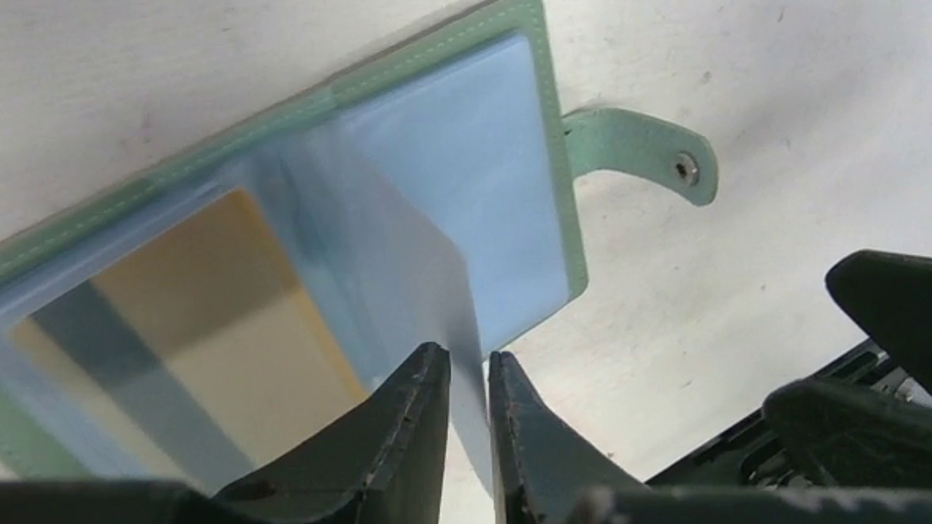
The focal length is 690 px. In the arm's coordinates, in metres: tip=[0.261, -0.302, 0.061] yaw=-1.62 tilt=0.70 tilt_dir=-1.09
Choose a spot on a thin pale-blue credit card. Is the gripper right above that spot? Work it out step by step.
Thin pale-blue credit card: at (424, 252)
Where the gripper would land: (428, 327)
Offset right in the image ~ 0.001 m
Offset up in the image ~ 0.019 m
Image right, in the arm's axes = (cos(yaw), sin(yaw)) = (cos(-1.62), sin(-1.62)) = (-0.049, -0.999)
Image up, in the arm's axes = (-sin(yaw), cos(yaw)) = (0.999, -0.049)
Move = offset right * image right + offset up * image up = 0.001 * (-0.049, -0.999) + 0.019 * (0.999, -0.049) = (0.019, -0.002) m
New position = tip + move = (0.261, -0.302) + (0.019, -0.002) = (0.280, -0.304) m
Distance to move = sqrt(0.019**2 + (-0.002)**2) = 0.019 m
Lined up (within 0.02 m)? 0.019 < 0.02, so yes
